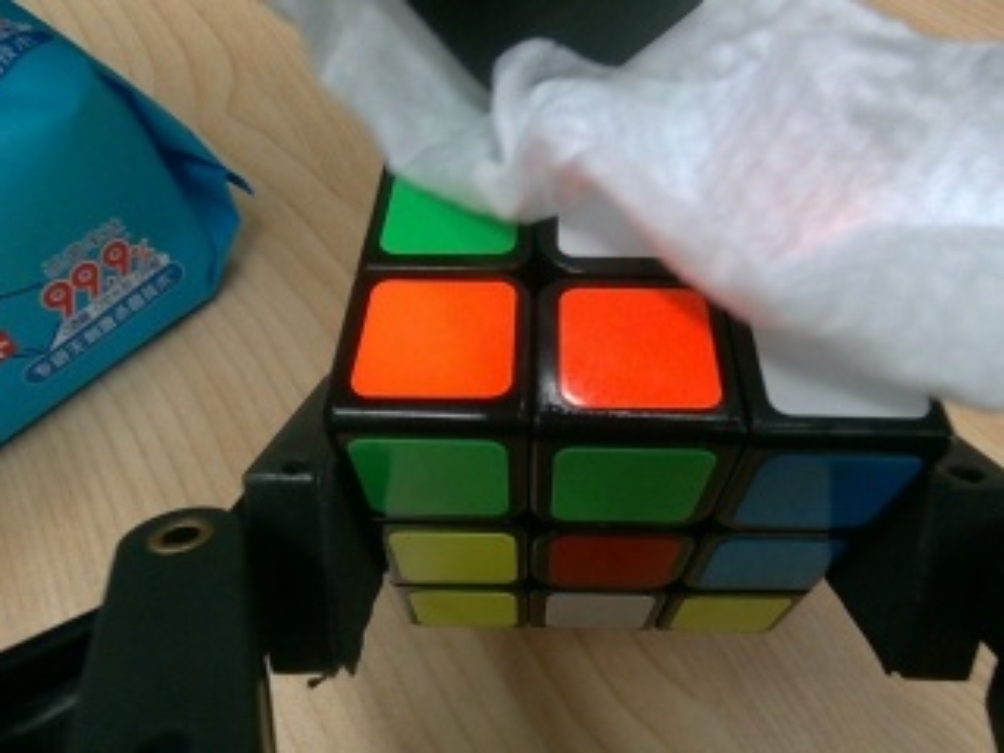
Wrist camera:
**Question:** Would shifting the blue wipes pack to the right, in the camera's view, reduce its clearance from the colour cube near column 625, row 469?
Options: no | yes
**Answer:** yes

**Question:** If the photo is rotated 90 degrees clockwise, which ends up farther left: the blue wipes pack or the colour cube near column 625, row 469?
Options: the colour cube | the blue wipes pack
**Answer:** the colour cube

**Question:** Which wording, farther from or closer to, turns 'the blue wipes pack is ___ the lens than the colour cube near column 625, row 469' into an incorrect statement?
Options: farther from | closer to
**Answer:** closer to

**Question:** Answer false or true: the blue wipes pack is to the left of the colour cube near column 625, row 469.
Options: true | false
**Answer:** true

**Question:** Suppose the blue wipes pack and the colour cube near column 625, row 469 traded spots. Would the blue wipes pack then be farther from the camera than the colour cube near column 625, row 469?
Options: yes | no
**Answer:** no

